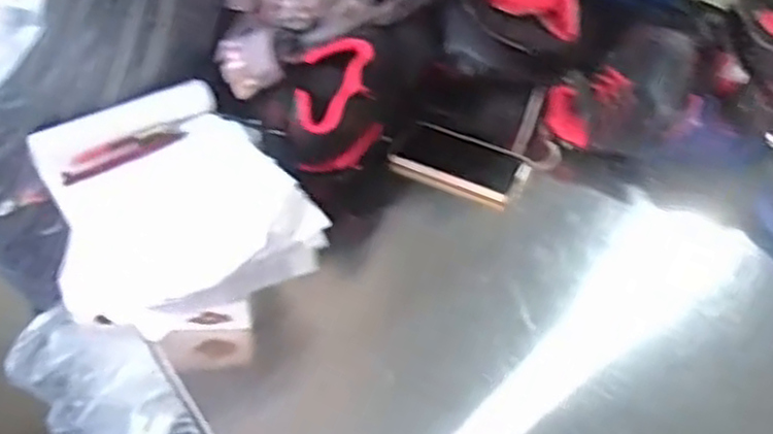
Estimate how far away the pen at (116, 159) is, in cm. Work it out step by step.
Edges: (62, 176), (180, 129)
True size parallel to the image plane ≈ 13.5 cm
Apparent size = √((180 − 62)² + (176 − 129)²) = 127 px
Focal length ≈ 780 px
Distance from the camera = focal length × true size ÷ apparent size = 780 × 13.5 ÷ 127 = 82.9 cm
